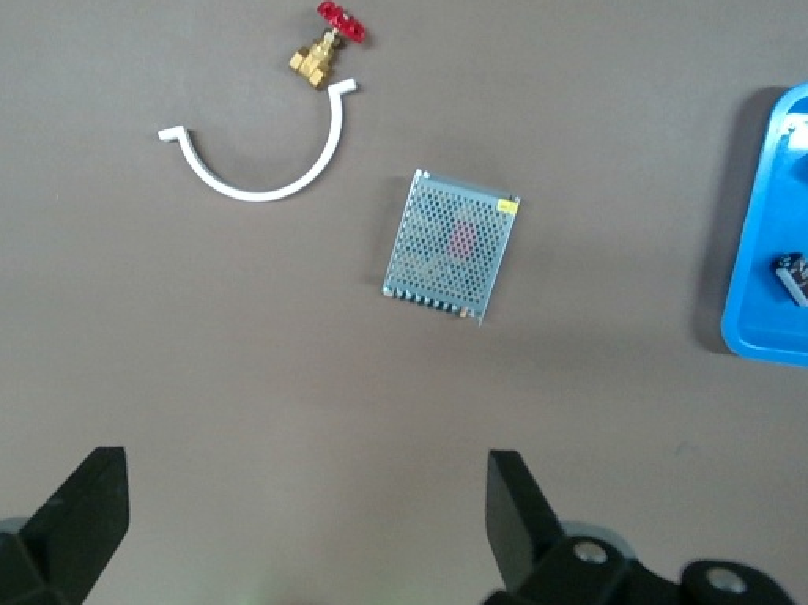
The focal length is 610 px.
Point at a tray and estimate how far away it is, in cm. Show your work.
Position in the image: (793, 215)
Edges: (782, 98), (782, 361)
Apparent span = 361 - 98 = 263 px
Real span: about 25.0 cm
Depth = focal length * real span / apparent span = 610 * 25.0 / 263 = 58.0 cm
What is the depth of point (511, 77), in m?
0.588
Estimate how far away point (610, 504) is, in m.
0.652
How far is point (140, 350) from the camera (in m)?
0.656
